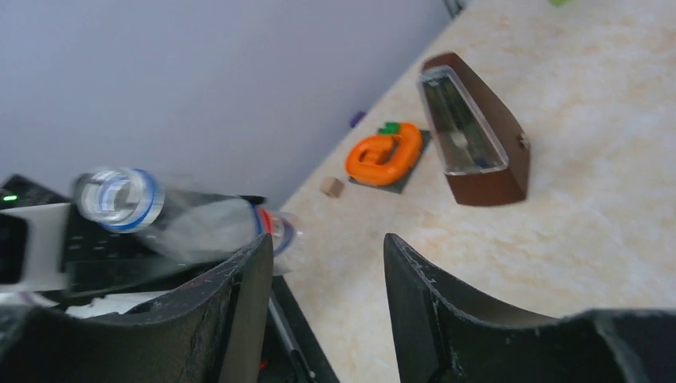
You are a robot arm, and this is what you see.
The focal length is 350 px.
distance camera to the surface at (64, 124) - 57.3 centimetres
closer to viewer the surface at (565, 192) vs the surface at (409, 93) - The surface at (565, 192)
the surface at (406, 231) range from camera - 51.7 centimetres
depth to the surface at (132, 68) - 58.4 centimetres
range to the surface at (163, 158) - 66.6 centimetres
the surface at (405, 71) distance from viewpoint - 83.0 centimetres
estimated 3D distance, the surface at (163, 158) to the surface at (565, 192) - 66.6 centimetres
